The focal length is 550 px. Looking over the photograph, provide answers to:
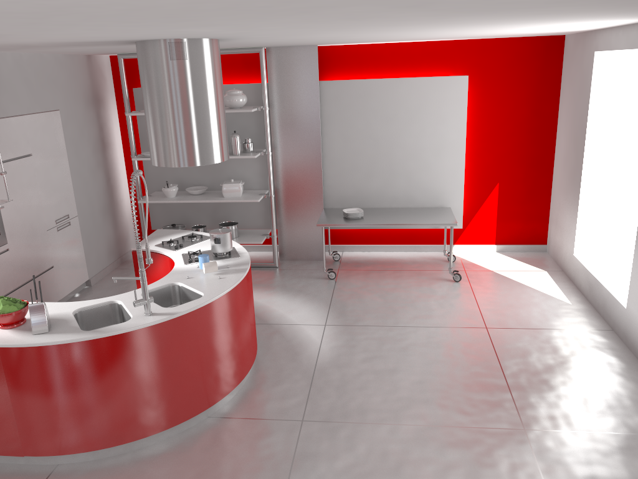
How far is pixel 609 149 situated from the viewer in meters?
5.66

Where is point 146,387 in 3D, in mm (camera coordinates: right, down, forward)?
(-1102, 946, 3533)

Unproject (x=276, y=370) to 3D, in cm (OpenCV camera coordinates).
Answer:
(-35, 108, 453)

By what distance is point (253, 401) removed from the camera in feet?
13.5

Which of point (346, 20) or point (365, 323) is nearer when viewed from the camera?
point (346, 20)

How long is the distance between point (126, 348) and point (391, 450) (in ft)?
5.88

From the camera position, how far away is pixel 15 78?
17.1 feet

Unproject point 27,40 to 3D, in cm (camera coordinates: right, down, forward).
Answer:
(-190, -129, 359)

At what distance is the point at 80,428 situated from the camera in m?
3.44

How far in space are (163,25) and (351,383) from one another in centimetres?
286

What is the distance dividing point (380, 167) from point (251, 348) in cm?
314

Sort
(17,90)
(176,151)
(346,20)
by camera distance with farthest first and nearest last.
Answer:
(17,90) → (176,151) → (346,20)

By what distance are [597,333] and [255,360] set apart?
3040mm

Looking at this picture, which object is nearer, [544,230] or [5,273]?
[5,273]

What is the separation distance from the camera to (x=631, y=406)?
12.8 ft

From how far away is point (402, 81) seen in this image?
250 inches

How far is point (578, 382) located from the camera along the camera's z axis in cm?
420

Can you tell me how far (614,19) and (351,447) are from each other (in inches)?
136

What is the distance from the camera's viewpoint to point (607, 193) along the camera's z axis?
5.79m

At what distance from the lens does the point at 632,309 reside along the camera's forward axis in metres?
4.57

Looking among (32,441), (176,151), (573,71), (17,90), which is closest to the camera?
(32,441)

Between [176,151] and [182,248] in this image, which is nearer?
[176,151]

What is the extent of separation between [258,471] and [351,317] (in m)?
2.24
